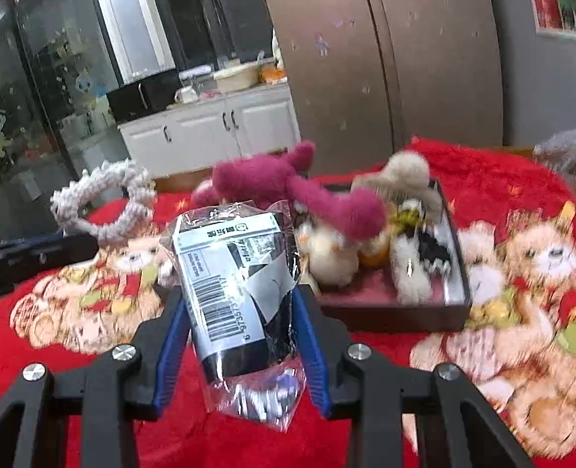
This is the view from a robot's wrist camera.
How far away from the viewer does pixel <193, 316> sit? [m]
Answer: The camera is 0.101 m from pixel <193, 316>.
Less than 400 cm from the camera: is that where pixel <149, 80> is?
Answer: yep
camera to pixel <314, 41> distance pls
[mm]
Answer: Approximately 1011 mm.
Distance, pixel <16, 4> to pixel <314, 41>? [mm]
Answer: Around 1878 mm, point to point.
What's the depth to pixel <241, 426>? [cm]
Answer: Approximately 20.5 cm.
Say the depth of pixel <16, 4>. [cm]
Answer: 92.6 cm.
